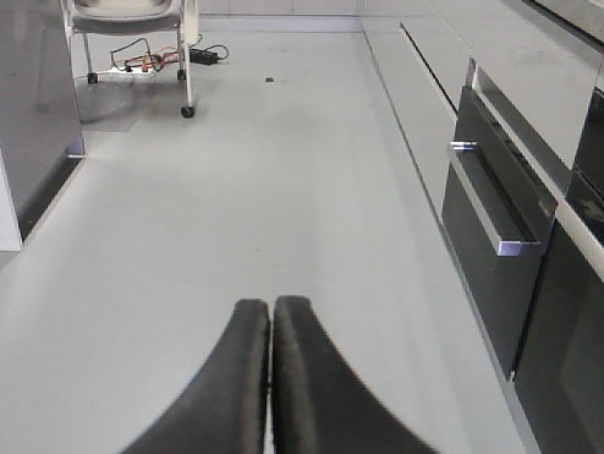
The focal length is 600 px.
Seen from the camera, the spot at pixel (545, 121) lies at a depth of 100 cm.
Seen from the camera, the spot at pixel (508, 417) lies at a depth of 125 cm.
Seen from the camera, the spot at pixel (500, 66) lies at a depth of 120 cm.
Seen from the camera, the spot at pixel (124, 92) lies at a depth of 284 cm.
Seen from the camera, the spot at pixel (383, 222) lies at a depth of 189 cm.
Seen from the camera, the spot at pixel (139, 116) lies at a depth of 258 cm.
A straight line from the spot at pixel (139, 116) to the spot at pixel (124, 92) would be 34 cm long.
